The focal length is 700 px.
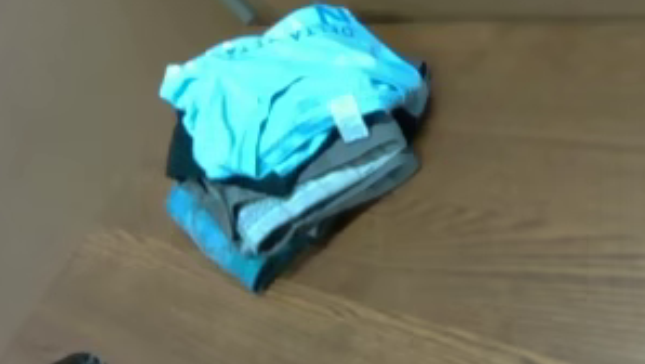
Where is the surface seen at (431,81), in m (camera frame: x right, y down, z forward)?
(0.132, -0.120, 0.826)

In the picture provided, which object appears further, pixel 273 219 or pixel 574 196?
pixel 273 219

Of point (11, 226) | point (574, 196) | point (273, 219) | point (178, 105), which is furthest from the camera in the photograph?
point (11, 226)

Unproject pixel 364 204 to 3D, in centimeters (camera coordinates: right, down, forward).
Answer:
(4.9, 2.4, 77.3)

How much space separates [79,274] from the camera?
39.74 inches

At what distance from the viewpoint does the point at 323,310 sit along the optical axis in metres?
0.721

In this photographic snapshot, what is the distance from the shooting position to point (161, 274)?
0.904 meters

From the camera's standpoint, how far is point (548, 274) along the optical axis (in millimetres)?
594

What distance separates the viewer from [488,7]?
809 mm

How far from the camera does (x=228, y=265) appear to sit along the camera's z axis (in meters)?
0.789

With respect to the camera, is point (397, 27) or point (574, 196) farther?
point (397, 27)

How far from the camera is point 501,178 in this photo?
0.682 meters

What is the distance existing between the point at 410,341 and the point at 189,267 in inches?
13.38

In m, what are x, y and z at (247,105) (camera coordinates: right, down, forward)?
(-0.073, -0.079, 0.737)

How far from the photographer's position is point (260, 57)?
0.768 meters

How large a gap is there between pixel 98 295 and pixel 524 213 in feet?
1.878

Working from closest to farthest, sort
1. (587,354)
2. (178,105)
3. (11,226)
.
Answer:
(587,354) → (178,105) → (11,226)

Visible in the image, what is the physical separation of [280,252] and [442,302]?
0.658 ft

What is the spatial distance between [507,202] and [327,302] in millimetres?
206

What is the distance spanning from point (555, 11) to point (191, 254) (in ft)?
1.700

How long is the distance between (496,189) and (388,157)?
4.70 inches

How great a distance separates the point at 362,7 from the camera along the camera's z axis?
951mm

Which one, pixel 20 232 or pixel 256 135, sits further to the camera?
pixel 20 232
